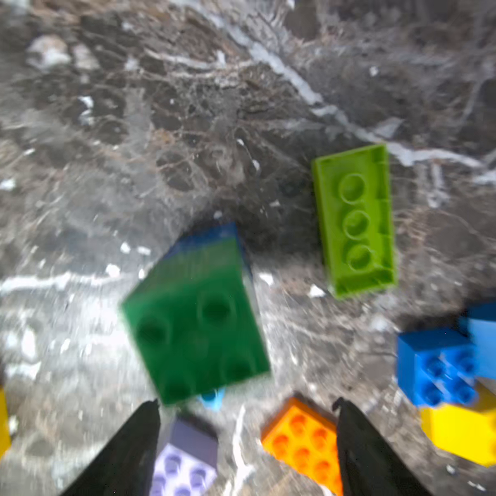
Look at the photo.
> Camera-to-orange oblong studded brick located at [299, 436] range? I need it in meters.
0.162 metres
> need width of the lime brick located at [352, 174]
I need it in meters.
0.034 metres
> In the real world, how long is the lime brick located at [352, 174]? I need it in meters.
0.064 metres
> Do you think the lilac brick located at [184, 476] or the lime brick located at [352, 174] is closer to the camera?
The lime brick
